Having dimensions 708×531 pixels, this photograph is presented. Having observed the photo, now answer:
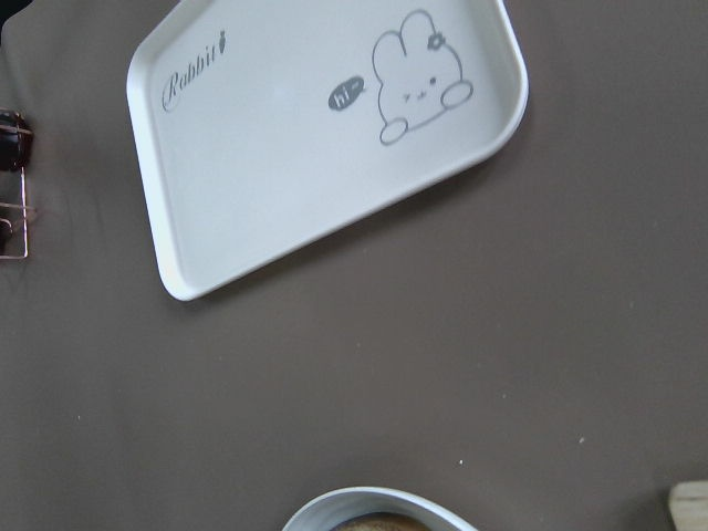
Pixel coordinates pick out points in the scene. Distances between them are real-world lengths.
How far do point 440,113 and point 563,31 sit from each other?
0.068 meters

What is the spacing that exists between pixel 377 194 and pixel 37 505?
0.548m

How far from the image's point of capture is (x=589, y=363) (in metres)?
0.230

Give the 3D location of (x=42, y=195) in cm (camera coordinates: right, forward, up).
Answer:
(-34.2, 55.8, 7.5)

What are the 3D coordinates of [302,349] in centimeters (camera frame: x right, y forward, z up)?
(-3.4, 33.2, -5.5)

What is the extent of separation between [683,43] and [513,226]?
10.1 cm

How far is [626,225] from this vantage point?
222 mm

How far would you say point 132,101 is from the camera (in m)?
0.433

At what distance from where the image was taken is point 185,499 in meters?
0.404

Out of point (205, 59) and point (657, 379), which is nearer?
point (657, 379)

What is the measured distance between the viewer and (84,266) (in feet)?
1.650

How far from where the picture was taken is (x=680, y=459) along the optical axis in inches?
8.22

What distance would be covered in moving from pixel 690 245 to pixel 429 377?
5.42 inches

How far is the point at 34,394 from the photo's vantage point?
1.861ft

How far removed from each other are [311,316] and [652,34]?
0.231 m

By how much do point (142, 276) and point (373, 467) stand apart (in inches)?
10.44

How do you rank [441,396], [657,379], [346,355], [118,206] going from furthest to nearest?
1. [118,206]
2. [346,355]
3. [441,396]
4. [657,379]

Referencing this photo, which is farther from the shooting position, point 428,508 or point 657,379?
point 428,508

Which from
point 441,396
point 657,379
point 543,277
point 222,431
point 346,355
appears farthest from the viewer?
point 222,431

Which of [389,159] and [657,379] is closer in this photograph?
[657,379]

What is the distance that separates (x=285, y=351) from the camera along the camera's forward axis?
13.41 inches

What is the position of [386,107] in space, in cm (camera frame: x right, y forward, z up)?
(1.8, 29.3, 8.9)

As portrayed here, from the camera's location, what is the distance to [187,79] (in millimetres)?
403
